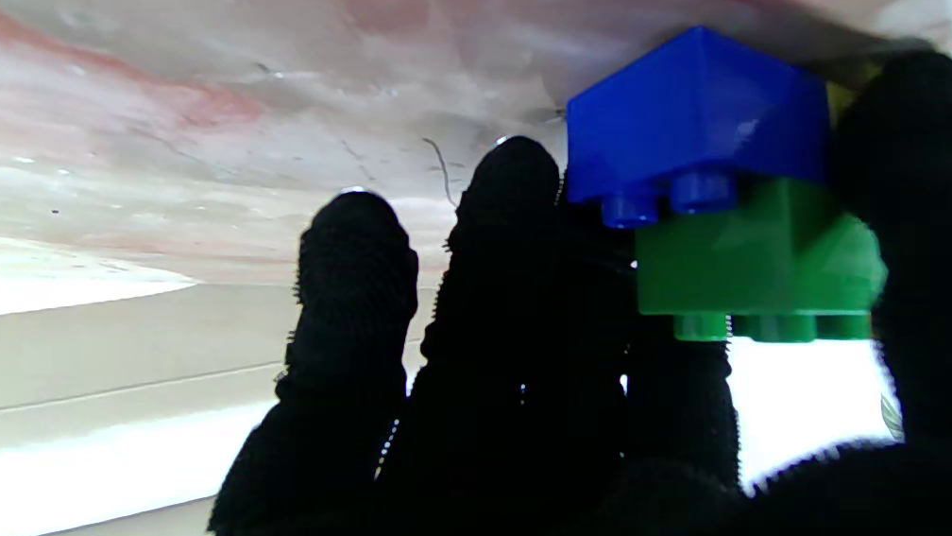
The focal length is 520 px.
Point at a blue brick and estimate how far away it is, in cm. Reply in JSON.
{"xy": [704, 118], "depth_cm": 6.8}
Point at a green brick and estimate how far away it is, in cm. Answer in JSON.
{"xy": [771, 262], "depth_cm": 7.4}
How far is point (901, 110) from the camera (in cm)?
7.1
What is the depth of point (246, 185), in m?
0.146
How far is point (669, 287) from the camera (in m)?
0.087
